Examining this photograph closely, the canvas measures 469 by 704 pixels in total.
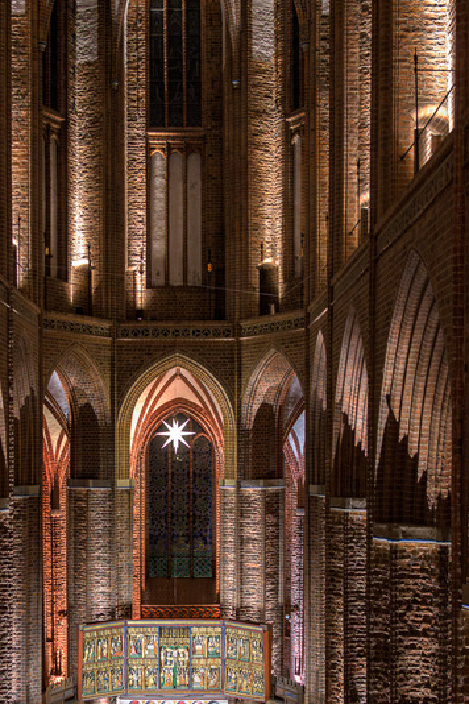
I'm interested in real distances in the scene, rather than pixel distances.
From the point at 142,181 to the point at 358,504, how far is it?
425 inches

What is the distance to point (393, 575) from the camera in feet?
36.5

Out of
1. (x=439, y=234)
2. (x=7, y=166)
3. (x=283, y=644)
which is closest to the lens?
(x=439, y=234)

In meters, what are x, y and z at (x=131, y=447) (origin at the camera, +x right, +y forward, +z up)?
(-2.26, 22.51, -2.09)

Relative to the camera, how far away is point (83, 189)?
897 inches

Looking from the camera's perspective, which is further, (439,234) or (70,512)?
(70,512)

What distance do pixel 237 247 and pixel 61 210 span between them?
12.7 feet

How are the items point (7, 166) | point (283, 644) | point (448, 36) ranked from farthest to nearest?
point (283, 644) → point (7, 166) → point (448, 36)

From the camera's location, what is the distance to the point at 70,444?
22174 mm

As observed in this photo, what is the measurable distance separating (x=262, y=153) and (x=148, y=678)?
11.4m

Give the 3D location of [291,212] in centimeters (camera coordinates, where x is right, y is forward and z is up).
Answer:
(120, 2252, 295)

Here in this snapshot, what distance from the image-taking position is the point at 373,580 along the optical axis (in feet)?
39.5

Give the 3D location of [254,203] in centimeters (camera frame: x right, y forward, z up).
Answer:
(43, 2288, 320)

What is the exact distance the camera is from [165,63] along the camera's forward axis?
23665 millimetres

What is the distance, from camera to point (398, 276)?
35.5ft

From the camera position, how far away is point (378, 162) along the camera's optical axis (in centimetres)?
1186

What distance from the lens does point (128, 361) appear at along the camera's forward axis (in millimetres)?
22161

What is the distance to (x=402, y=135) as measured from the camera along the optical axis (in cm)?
1168

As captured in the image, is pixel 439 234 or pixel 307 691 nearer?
pixel 439 234

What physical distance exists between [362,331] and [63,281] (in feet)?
33.8

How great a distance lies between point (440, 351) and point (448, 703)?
3.30 meters

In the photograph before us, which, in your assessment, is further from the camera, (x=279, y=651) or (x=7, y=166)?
(x=279, y=651)

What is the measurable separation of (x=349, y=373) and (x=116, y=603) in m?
9.42
